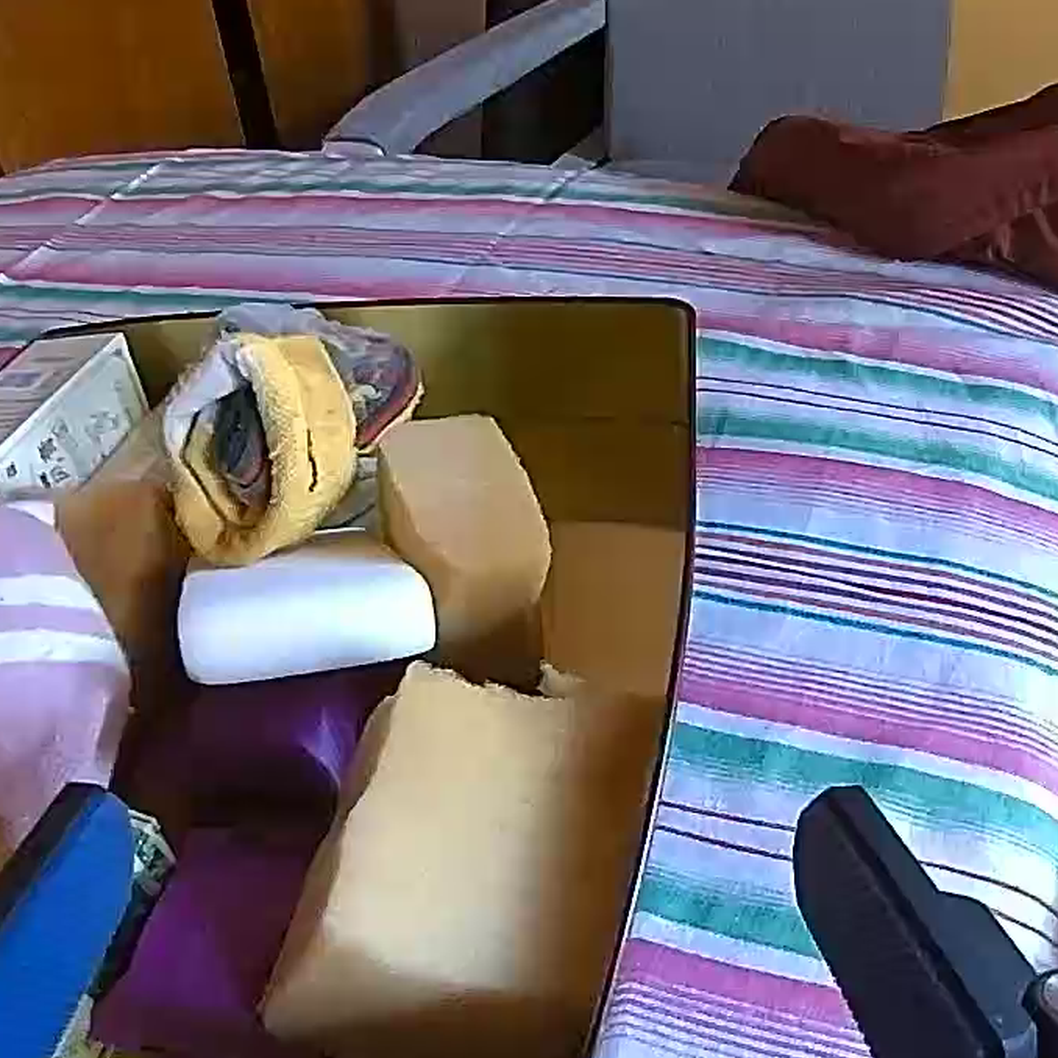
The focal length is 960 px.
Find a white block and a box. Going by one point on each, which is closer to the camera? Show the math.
White block: pixel (306, 624), depth ≈ 21.1 cm
Box: pixel (46, 418), depth ≈ 32.2 cm
Compare the depths: 21.1 < 32.2
Answer: white block
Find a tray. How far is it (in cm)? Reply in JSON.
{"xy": [631, 434], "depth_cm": 34.0}
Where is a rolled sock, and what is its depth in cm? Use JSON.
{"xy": [256, 442], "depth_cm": 24.0}
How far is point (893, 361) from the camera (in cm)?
35.0
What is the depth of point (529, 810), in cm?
17.9
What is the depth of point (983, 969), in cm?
7.1
